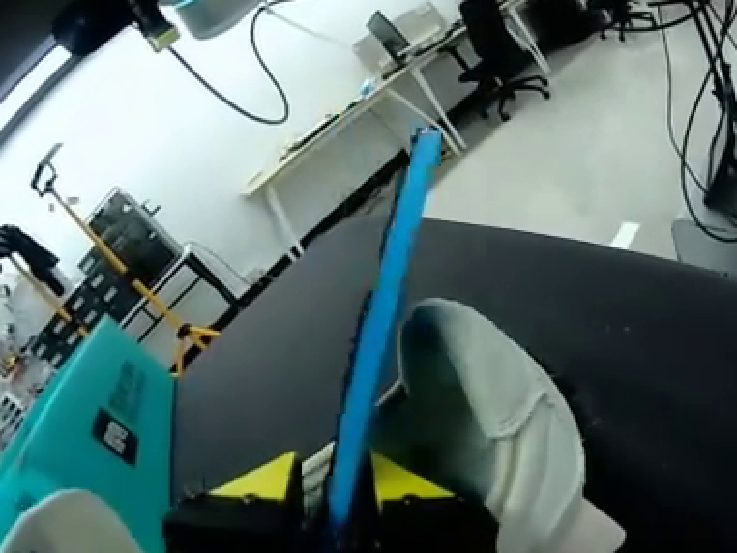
From the viewpoint of this photo, pixel (x=267, y=29) is 2.70 m away.
The camera depth at pixel (x=217, y=194) is 2.82 m.
Between the white tongue at (x=500, y=436) and pixel (x=70, y=302), the one that lies farther from the camera is pixel (x=70, y=302).
The camera sees pixel (x=604, y=136) at a depth of 1.84 m.
